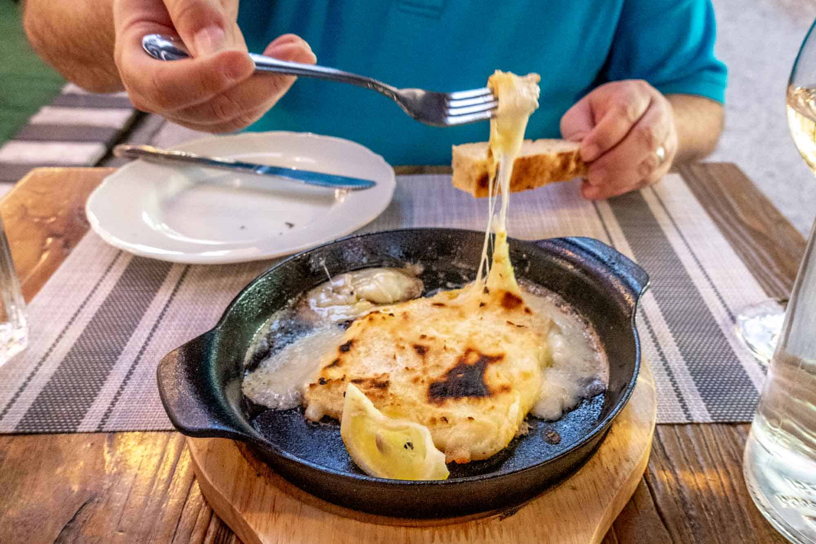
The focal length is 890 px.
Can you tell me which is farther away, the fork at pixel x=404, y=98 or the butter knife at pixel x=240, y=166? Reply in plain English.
Of the fork at pixel x=404, y=98 and the butter knife at pixel x=240, y=166, the one with the larger depth is the butter knife.
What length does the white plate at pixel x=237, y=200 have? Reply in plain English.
The length of the white plate at pixel x=237, y=200 is about 200 mm.
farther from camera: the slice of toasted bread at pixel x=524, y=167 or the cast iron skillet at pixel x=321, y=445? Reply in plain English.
Between the slice of toasted bread at pixel x=524, y=167 and the cast iron skillet at pixel x=321, y=445, the greater distance from the camera belongs to the slice of toasted bread.
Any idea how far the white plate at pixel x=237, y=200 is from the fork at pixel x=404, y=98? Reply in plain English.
The distance separating the white plate at pixel x=237, y=200 and the fork at pixel x=404, y=98 is roughly 196 mm.
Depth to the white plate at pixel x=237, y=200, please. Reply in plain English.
Seen from the camera, the white plate at pixel x=237, y=200 lies at a depth of 593 mm.
